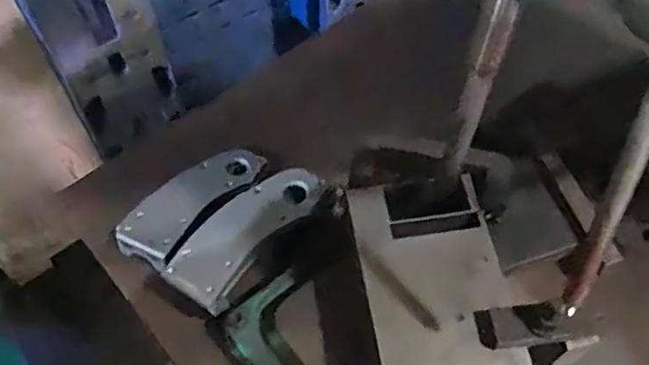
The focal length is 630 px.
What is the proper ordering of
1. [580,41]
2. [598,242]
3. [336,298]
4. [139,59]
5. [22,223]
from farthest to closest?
[22,223] → [139,59] → [580,41] → [336,298] → [598,242]

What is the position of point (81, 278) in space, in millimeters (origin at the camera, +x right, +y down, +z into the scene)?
(-523, 207, 1364)

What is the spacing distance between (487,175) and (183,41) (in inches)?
26.79

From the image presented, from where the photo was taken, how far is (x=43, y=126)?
1081mm

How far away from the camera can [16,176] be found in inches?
44.32

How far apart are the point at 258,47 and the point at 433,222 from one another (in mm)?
701

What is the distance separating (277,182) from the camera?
653 mm

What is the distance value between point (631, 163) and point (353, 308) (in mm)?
319

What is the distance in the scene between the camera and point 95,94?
87.9 centimetres

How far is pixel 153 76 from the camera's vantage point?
2.985 feet

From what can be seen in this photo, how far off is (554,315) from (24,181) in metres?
0.981

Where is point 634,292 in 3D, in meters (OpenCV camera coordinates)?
(0.299, 0.106, 0.604)

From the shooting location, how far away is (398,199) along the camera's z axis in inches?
22.37

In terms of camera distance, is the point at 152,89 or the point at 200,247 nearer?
the point at 200,247

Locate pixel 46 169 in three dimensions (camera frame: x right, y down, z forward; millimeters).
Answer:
(-502, -24, 1147)

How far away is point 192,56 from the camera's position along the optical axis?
1116 millimetres

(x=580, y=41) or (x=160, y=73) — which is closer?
(x=580, y=41)

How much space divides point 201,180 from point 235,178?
39 millimetres

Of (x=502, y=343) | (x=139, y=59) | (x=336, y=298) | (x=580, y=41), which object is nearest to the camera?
(x=502, y=343)

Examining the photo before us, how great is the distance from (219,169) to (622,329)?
1.463 feet

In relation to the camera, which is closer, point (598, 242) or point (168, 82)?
point (598, 242)

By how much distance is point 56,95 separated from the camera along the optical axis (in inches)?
41.27

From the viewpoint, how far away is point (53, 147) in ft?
3.680
